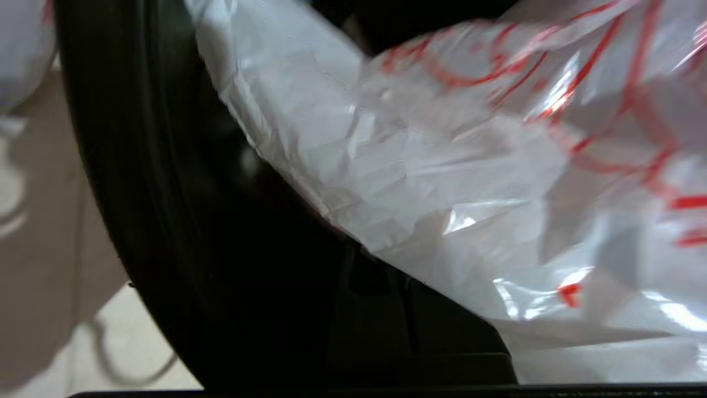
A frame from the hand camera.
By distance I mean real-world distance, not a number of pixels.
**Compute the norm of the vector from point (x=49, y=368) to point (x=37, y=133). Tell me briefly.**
The Euclidean distance from point (x=49, y=368) to point (x=37, y=133) measures 18.3 cm.

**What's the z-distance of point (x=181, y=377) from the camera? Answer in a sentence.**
From the viewpoint of this photo, point (x=181, y=377) is 33.8 cm away.

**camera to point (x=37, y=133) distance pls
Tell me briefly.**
Along the camera's viewing axis, point (x=37, y=133) is 26.8 cm out.

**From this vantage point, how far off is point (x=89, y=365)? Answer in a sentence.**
The distance between the camera and point (x=89, y=365) comes out to 30.0 cm.

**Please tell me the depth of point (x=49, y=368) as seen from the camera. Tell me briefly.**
The depth at point (x=49, y=368) is 28.9 cm.

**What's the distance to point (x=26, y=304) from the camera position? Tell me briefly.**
The z-distance from the camera to point (x=26, y=304) is 27.7 cm.

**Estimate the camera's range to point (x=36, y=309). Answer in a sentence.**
Relative to the camera, point (x=36, y=309) sits at a depth of 28.0 cm.

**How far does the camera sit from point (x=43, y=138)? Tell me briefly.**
Point (x=43, y=138) is at a depth of 27.0 cm.

